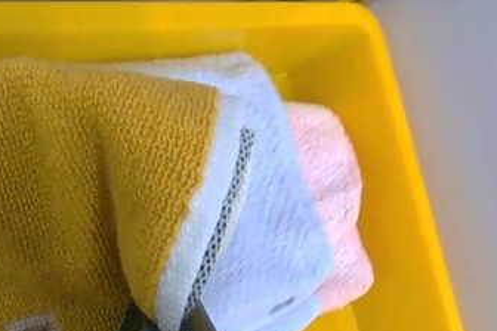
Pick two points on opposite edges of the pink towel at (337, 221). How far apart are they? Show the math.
True size: about 10.8 cm
Edge pixels: (319, 105), (350, 302)
Size in the image = sqrt((350 - 319)^2 + (302 - 105)^2) = 199 px
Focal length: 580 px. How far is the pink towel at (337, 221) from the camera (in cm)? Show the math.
Distance from the camera = focal length * true size / size in the image = 580 * 10.8 / 199 = 31.5 cm
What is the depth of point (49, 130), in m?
0.13
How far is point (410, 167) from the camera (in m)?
0.30
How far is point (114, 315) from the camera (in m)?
0.14
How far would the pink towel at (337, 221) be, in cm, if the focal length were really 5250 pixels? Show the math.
Distance from the camera = focal length * true size / size in the image = 5250 * 10.8 / 199 = 284.9 cm
